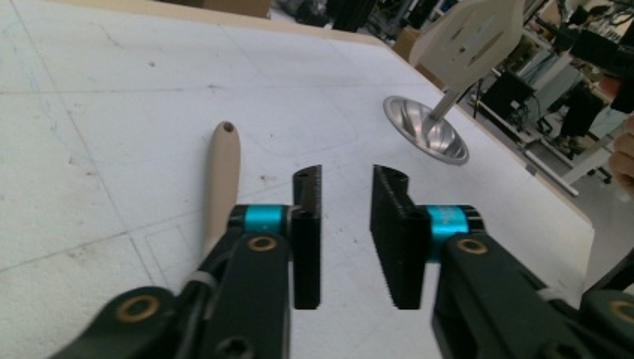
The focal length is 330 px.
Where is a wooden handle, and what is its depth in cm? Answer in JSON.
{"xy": [223, 154], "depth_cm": 23.4}
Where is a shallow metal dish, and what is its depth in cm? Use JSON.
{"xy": [432, 135], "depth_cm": 46.0}
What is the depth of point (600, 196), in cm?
277.7
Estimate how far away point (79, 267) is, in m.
0.16
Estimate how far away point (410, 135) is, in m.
0.43
